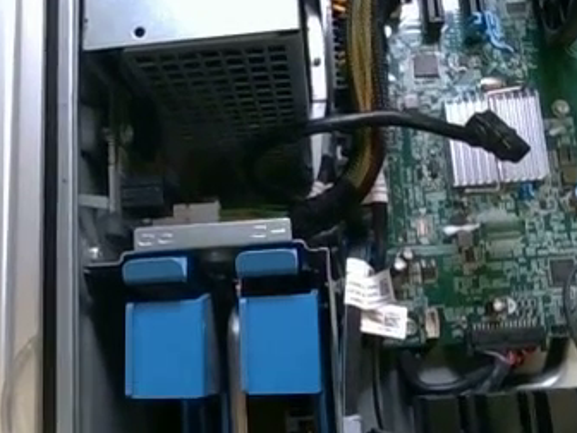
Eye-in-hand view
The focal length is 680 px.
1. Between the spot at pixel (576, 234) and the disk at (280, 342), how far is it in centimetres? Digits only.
19.7
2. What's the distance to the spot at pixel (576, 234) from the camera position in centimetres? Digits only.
32.2
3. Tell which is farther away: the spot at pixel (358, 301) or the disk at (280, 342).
spot at pixel (358, 301)
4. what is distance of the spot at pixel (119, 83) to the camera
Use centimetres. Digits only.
21.4
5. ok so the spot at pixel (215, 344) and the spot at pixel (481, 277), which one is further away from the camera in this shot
spot at pixel (481, 277)
